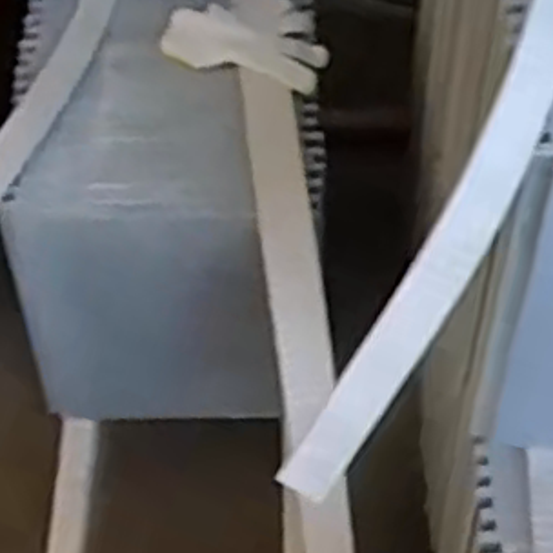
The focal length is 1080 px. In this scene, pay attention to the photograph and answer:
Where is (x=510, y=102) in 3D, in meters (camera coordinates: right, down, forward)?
(0.151, -0.111, 0.708)

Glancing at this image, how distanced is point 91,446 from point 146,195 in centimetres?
31.9

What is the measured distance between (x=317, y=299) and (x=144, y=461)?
0.360m

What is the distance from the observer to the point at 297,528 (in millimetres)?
1129

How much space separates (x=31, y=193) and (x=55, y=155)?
49mm

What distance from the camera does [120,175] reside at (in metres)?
1.130

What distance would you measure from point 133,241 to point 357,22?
854mm

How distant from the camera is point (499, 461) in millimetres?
907

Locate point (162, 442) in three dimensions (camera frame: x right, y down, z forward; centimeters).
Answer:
(-13.5, 19.8, 128.8)

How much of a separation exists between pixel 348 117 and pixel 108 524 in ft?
2.201

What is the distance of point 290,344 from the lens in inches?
41.37

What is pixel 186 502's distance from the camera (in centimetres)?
128.6

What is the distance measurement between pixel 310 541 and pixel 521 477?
10.74 inches

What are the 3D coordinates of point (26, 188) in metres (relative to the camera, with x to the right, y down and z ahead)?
(-0.243, -0.083, 1.105)

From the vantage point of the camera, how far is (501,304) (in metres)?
0.812

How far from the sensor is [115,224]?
1.118 meters

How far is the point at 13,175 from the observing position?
110.7 cm

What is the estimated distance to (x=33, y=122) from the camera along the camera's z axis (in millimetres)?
1138
